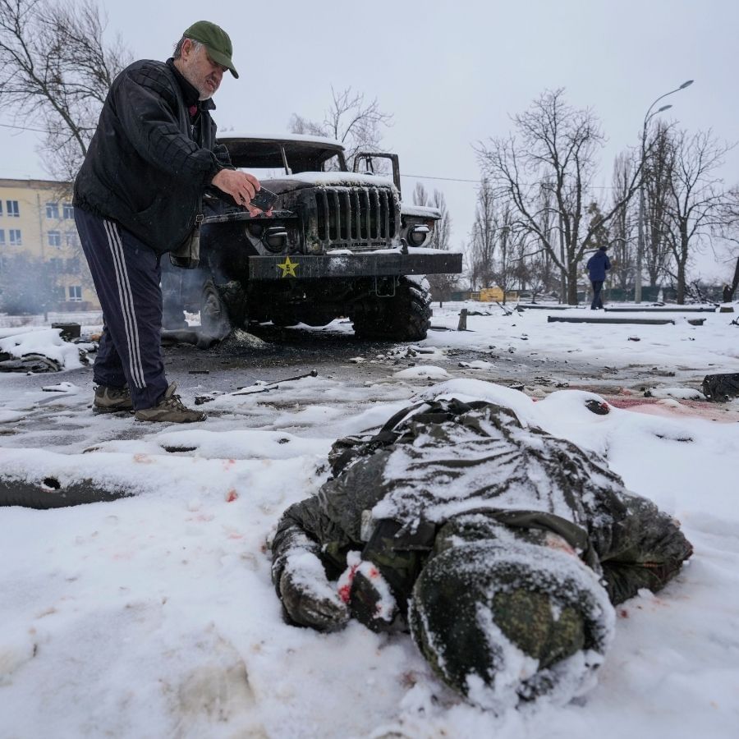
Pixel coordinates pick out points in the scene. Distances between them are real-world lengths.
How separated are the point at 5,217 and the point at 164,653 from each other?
51.4 meters

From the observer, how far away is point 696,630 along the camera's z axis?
3.31 ft

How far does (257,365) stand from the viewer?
179 inches

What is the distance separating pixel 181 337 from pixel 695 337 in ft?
18.7

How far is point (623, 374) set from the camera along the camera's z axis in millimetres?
4121

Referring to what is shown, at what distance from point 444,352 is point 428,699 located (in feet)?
14.8

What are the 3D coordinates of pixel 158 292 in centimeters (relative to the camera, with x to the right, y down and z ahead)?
(-100, -36, 266)

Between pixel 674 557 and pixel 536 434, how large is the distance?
37 cm

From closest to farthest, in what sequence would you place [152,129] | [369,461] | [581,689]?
[581,689] → [369,461] → [152,129]

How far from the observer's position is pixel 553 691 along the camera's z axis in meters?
0.80

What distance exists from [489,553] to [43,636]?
778 mm

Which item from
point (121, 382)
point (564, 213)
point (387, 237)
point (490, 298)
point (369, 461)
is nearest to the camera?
point (369, 461)

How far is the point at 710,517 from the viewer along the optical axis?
1.41 meters

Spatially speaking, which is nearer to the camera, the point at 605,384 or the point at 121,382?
the point at 121,382

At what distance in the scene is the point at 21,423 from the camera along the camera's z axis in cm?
271

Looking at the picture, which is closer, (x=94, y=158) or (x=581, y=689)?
(x=581, y=689)

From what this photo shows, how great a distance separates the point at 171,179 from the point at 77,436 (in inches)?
47.3

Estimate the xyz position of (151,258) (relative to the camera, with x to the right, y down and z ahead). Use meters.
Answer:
(-1.02, -0.52, 2.62)

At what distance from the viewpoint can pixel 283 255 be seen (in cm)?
472

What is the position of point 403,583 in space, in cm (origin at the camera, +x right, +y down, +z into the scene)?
(6, 38, 101)

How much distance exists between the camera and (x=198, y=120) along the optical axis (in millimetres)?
2777

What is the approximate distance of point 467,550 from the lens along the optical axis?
885 mm

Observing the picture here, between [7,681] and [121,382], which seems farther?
[121,382]
